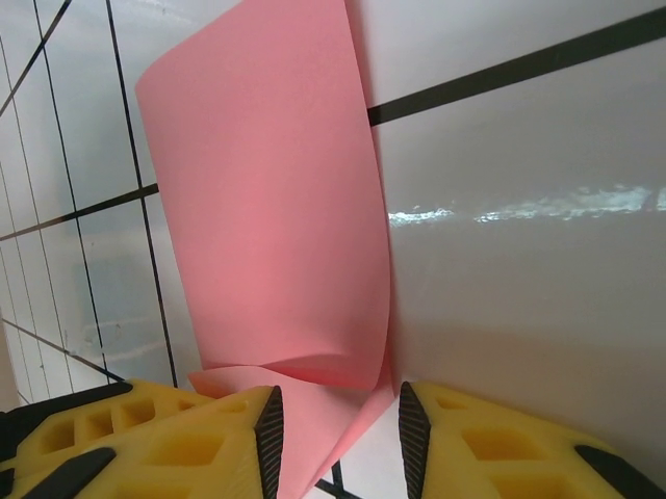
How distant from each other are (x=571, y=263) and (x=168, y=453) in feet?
0.248

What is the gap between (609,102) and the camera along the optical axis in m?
0.061

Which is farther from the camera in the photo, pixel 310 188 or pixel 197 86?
pixel 197 86

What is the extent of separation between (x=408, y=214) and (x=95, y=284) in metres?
0.223

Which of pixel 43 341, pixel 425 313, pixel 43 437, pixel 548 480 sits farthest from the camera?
pixel 43 341

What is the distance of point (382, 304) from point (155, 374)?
15.2cm

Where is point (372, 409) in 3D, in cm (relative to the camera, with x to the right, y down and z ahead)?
(1.0, 3.9, 10.3)

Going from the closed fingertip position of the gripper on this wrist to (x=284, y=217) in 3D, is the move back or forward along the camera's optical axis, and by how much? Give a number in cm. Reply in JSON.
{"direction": "forward", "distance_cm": 2.1}

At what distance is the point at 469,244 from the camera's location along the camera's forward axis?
0.079 meters

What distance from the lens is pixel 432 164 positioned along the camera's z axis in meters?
0.082

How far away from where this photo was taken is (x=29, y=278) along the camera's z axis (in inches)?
14.66

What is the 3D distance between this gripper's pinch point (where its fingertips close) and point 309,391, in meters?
0.027

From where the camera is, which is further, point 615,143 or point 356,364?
point 356,364

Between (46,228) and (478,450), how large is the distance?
0.335m

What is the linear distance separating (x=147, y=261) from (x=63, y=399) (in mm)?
65

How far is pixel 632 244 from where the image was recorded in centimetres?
6.2

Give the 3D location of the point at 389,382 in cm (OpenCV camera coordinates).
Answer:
(1.4, 3.1, 9.8)

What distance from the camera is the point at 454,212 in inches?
3.17

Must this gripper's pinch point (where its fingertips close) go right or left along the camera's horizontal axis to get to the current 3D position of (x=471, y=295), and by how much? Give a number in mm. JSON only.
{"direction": "right", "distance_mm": 25}

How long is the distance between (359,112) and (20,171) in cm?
35.3

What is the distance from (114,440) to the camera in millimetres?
67

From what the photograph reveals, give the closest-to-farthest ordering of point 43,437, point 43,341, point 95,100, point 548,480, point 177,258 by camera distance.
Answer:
point 548,480 < point 43,437 < point 177,258 < point 95,100 < point 43,341

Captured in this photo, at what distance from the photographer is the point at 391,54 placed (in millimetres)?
84

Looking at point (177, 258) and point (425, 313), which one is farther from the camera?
point (177, 258)

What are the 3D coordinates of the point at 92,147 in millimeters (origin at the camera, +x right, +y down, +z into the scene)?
(-124, -55, 210)

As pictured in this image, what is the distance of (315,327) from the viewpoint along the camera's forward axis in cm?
11.3

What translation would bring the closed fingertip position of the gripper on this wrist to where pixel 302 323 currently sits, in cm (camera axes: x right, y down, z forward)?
(-1.1, -1.5, 2.4)
